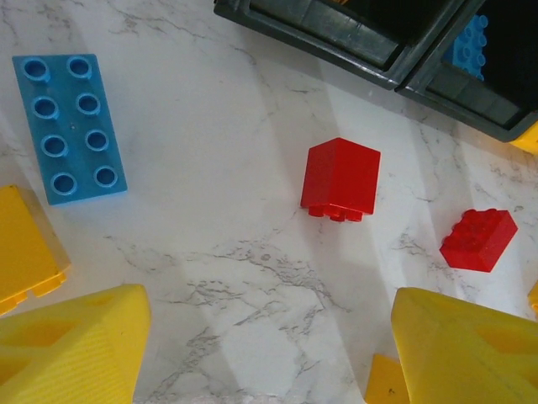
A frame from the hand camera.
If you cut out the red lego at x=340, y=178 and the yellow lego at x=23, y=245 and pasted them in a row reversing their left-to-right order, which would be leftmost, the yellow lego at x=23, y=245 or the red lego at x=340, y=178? The red lego.
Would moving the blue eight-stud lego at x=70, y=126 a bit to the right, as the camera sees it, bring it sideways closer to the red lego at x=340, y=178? Yes.
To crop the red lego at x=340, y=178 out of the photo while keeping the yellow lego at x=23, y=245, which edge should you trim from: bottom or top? Top.
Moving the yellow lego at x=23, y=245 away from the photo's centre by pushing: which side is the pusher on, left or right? Right.
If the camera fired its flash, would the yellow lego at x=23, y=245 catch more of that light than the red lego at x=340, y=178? Yes.
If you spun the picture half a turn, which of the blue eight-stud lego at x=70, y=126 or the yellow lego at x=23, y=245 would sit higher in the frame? The yellow lego.
